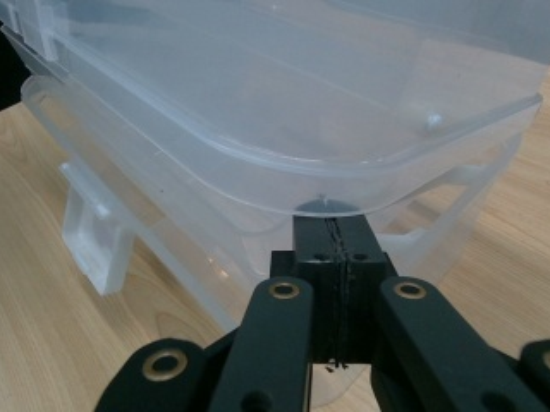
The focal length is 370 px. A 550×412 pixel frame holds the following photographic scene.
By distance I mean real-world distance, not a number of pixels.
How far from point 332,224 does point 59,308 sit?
9.92 inches

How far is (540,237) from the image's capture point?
0.26m

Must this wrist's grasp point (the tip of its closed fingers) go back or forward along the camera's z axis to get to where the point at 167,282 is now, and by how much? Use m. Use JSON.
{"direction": "forward", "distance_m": 0.168}

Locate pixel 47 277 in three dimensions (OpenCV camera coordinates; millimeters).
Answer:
(-177, 56, 299)

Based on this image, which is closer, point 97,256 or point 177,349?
point 177,349

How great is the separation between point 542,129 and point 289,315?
372 mm

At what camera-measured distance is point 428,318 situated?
0.210 feet

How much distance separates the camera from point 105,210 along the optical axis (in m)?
0.20

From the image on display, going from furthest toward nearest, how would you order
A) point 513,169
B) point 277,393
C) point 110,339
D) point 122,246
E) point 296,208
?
1. point 513,169
2. point 110,339
3. point 122,246
4. point 296,208
5. point 277,393

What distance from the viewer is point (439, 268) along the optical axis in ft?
0.77

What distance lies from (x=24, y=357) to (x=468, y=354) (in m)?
0.29

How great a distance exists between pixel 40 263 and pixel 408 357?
32.8 centimetres

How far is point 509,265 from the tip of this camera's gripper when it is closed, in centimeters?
20.3

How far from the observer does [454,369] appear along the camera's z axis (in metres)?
0.05

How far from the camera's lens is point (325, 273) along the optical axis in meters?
0.08

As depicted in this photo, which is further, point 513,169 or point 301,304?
point 513,169

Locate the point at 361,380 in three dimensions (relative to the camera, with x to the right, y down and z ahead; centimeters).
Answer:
(5.0, 10.1, 21.3)

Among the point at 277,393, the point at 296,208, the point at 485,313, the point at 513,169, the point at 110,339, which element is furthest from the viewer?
the point at 513,169

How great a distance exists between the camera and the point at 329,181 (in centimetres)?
10.9

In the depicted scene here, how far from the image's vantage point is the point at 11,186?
384mm

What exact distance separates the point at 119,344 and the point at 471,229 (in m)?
0.25

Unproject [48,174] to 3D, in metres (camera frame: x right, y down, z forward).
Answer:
(-0.230, -0.032, 0.391)

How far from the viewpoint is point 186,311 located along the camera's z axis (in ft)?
0.85

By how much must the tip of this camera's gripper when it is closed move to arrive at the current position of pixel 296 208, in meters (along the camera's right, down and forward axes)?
(-0.008, -0.006, 0.006)

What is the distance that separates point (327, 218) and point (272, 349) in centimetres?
6.1

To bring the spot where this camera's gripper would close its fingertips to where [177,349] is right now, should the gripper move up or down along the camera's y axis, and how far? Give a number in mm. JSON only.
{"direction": "down", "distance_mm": 17}

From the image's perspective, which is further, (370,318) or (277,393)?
(370,318)
